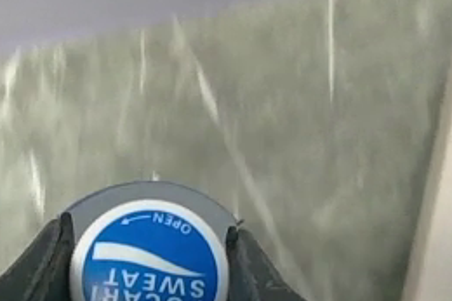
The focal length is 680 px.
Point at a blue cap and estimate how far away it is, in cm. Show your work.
Location: (148, 265)
Edge pixels: (72, 280), (226, 280)
Span in the image = 226 − 72 = 154 px
Physical span ≈ 2.7 cm
Distance from the camera = focal length × physical span ÷ span in the image = 680 × 2.7 ÷ 154 = 11.9 cm
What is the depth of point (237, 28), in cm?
37.4
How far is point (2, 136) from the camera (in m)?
0.346
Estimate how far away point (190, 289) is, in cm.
10.5
